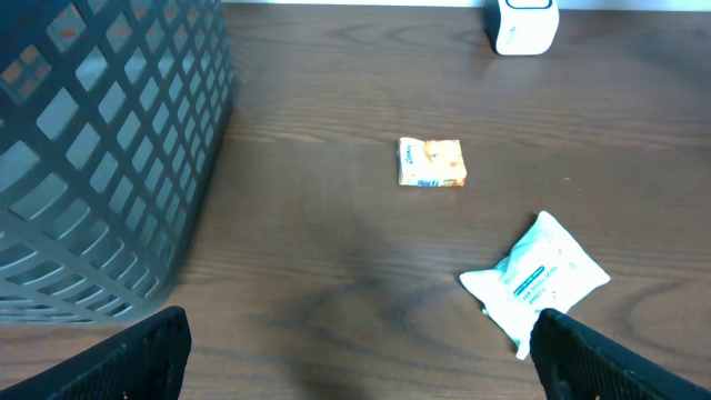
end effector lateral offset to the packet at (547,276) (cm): 17.3 right
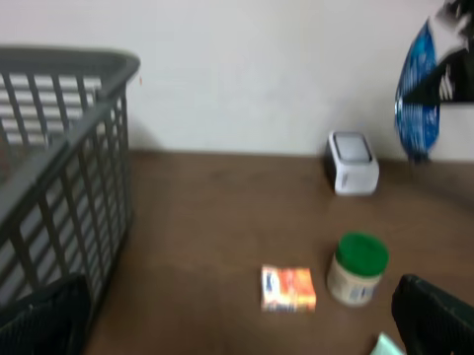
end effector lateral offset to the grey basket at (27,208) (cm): 13.4 left
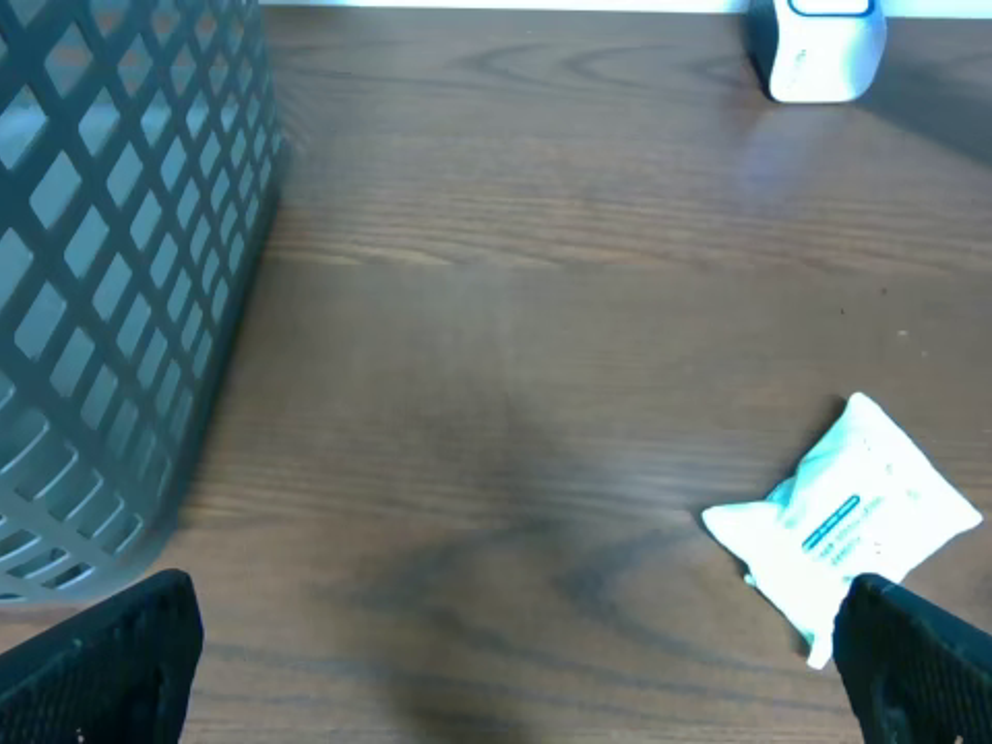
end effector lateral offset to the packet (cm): 17.2 right
